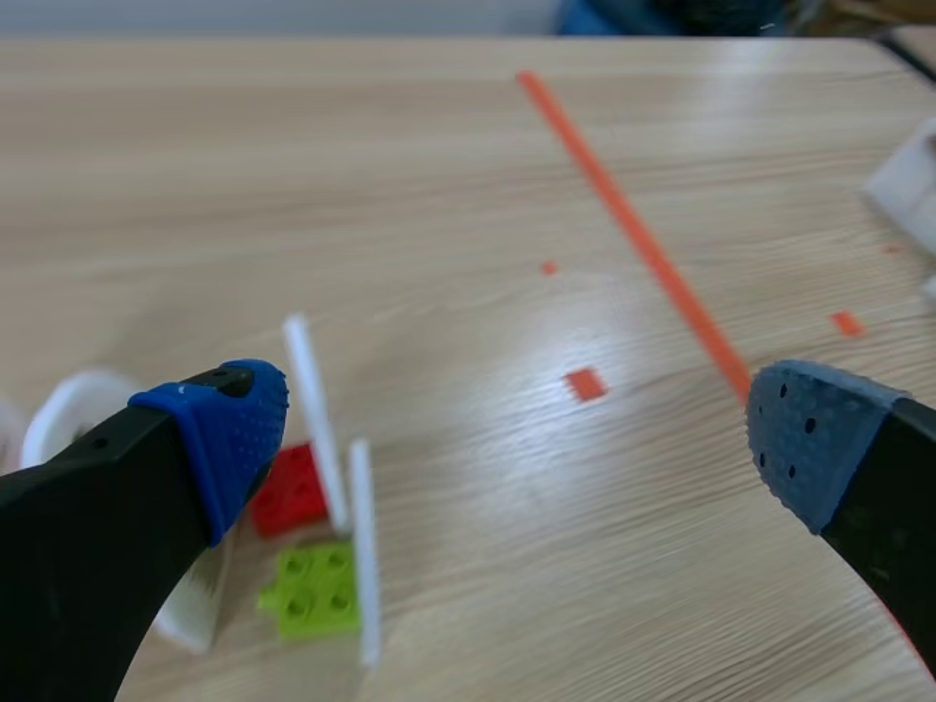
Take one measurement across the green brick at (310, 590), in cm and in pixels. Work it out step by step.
Real size ≈ 3.8 cm
Endpoints: (260, 597), (357, 584)
Apparent size = √((357 - 260)² + (597 - 584)²) = 98 px
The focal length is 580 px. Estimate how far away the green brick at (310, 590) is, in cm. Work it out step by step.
Depth = focal length · real size / apparent size = 580 · 3.8 / 98 = 22.5 cm
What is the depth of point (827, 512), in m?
0.09
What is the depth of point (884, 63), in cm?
63.3
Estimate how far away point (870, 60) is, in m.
0.63
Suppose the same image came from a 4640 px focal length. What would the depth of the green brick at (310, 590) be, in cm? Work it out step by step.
Depth = focal length · real size / apparent size = 4640 · 3.8 / 98 = 179.9 cm
